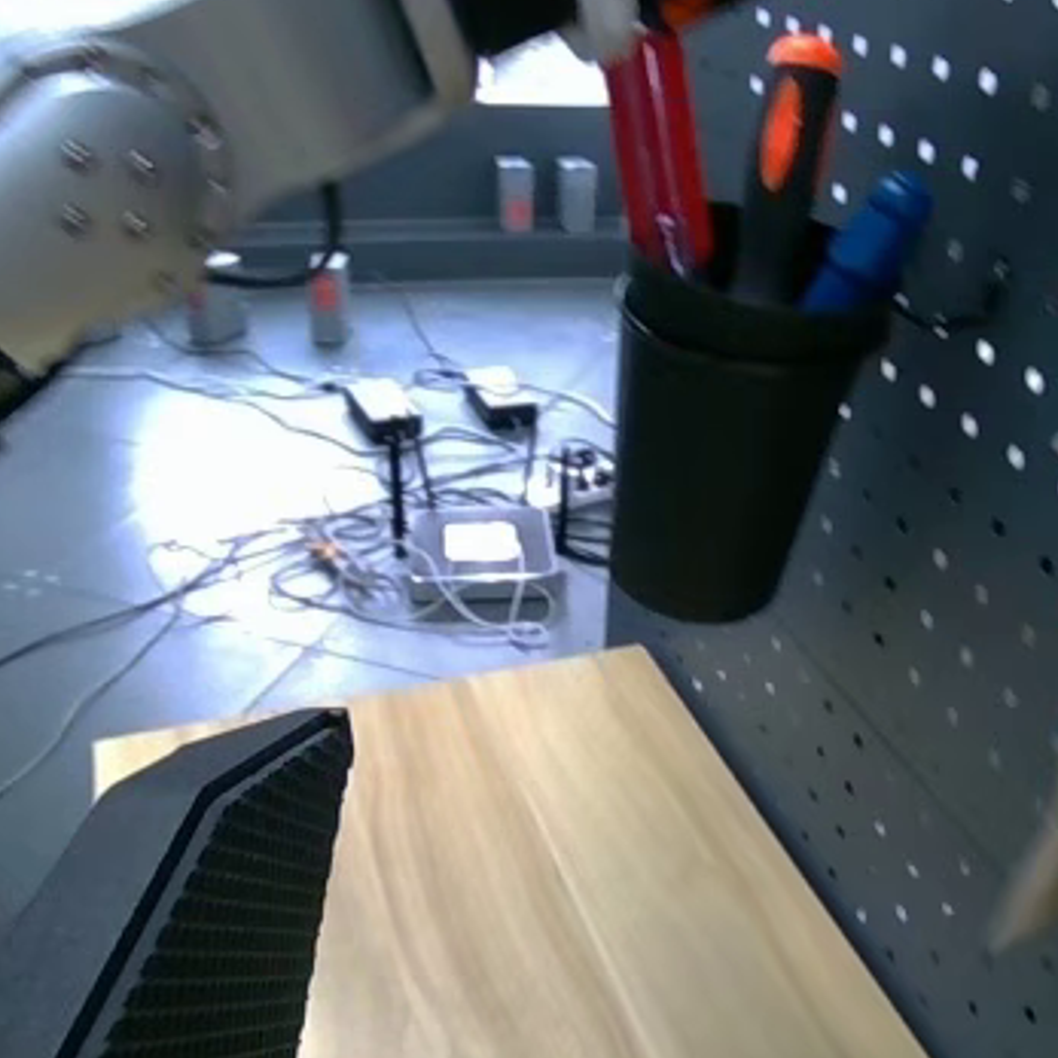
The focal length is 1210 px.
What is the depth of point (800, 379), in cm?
32.7
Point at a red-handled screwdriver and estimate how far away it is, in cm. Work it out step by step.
Pixel: (806, 68)
Edge pixels: (770, 299), (807, 34)
Span in the image = √((807 - 770)² + (299 - 34)²) = 268 px
Physical span ≈ 6.6 cm
Distance = focal length · physical span / span in the image = 1210 · 6.6 / 268 = 29.8 cm
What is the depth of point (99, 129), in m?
0.211
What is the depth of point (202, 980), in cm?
7.2
